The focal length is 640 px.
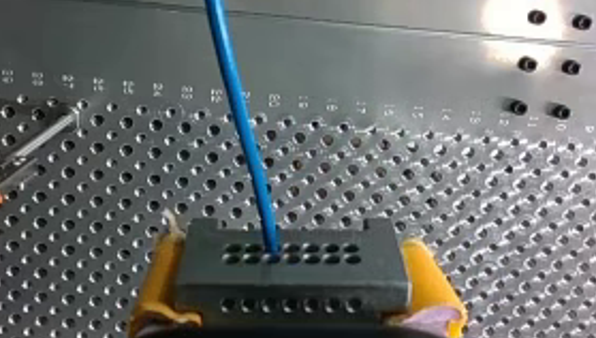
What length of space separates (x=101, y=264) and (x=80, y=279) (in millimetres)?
21

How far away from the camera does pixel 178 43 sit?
42.7 cm

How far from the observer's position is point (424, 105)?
1.462 feet

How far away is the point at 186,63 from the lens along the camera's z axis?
0.43m

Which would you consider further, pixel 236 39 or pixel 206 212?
pixel 206 212

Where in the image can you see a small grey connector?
(293, 270)

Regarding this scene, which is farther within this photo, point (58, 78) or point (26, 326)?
point (26, 326)

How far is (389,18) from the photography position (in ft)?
1.40

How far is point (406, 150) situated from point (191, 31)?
170 mm

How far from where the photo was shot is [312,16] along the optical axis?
1.391ft

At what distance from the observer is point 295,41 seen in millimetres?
429

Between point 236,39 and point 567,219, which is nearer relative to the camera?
point 236,39

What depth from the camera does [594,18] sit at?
0.43 metres

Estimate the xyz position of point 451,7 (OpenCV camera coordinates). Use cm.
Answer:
(10.1, -10.6, 42.5)

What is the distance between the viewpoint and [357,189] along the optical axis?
1.519 ft

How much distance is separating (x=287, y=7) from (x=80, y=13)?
13.6cm

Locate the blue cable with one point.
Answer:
(227,52)

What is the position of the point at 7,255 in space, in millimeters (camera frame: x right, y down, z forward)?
(-213, 63, 469)

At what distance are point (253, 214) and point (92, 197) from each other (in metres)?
0.12
